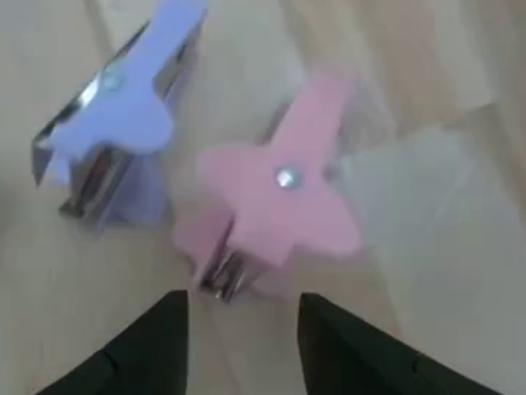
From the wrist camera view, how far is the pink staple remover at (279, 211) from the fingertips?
0.032 meters.
